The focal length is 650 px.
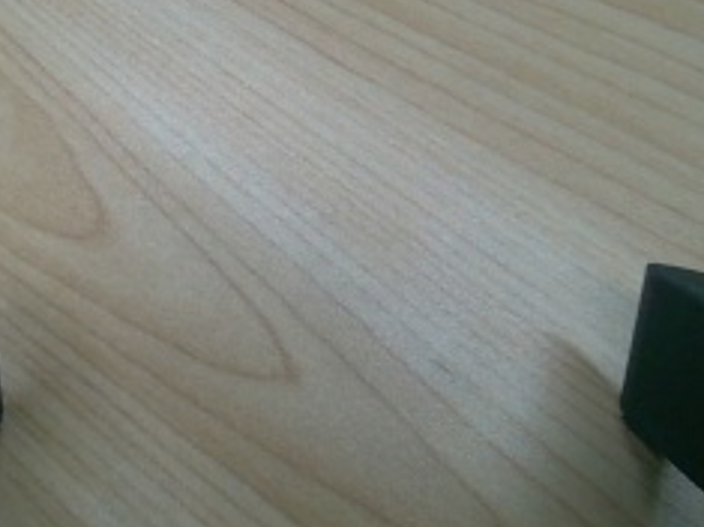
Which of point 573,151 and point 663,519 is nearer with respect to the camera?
point 663,519

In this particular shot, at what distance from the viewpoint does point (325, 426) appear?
96mm

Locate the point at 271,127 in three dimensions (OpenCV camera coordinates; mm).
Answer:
(-15, -25, 117)

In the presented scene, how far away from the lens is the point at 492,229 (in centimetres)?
11.4

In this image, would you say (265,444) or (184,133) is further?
(184,133)

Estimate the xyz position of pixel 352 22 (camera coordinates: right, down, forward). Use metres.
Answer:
(0.000, -0.049, 0.131)

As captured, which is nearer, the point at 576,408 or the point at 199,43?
the point at 576,408

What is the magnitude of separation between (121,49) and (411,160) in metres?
0.06

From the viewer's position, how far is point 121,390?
0.307 ft

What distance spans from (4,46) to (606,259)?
0.12 meters

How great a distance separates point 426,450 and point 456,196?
4.4 cm

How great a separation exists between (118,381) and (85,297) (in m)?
0.01

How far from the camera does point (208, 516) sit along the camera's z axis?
0.09m

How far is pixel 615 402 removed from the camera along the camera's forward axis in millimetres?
104

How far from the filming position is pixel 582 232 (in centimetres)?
11.7

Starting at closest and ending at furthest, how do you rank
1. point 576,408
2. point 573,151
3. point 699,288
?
1. point 699,288
2. point 576,408
3. point 573,151

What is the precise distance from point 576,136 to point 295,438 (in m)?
0.07

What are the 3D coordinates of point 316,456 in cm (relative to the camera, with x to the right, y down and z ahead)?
(-0.5, 2.7, 9.4)

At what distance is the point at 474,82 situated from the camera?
0.420 ft

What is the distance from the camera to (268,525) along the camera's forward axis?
0.09 m

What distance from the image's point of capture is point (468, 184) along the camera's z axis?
0.386ft

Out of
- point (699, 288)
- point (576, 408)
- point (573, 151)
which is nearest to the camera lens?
point (699, 288)

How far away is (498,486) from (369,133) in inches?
2.44
